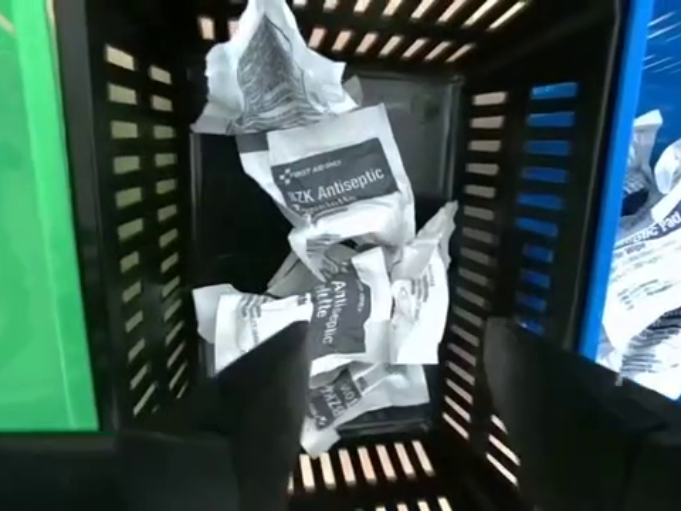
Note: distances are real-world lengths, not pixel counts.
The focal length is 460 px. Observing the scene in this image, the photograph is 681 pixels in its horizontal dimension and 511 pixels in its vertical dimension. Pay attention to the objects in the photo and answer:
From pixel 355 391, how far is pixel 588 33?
11.2cm

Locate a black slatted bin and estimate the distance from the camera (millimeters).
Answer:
(139,213), 106 millimeters

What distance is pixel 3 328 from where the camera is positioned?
0.135 m

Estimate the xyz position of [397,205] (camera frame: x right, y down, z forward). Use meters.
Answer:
(0.017, -0.015, 0.138)

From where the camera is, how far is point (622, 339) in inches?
5.45

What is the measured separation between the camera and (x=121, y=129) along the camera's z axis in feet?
0.309

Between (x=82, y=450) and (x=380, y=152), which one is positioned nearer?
(x=82, y=450)

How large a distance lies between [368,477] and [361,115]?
117mm

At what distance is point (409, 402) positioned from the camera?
0.153m

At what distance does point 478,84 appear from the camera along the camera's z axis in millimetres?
140

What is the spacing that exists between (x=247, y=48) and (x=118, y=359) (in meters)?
0.071

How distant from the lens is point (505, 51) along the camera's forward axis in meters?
0.124

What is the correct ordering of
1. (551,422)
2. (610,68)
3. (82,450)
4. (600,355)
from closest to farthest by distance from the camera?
(82,450), (551,422), (610,68), (600,355)

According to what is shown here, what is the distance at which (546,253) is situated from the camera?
0.120 meters

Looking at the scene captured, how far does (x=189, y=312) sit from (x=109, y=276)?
0.171 ft

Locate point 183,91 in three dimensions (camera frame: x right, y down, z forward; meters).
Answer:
(-0.043, -0.045, 0.127)

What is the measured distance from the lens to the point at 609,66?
10.0 cm

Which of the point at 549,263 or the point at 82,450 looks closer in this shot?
the point at 82,450
